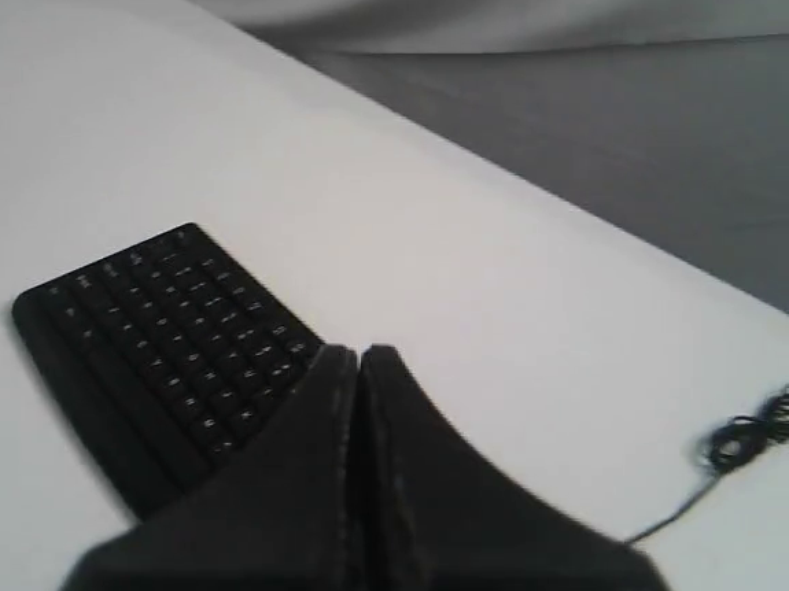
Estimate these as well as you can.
fingertips to the keyboard at <168, 357>, forward component along the tool axis only?
A: 12.7 cm
B: 27.5 cm
C: 59.6 cm
B

The keyboard at <168, 357>, relative to the gripper: left side or right side?
A: right
B: left
B

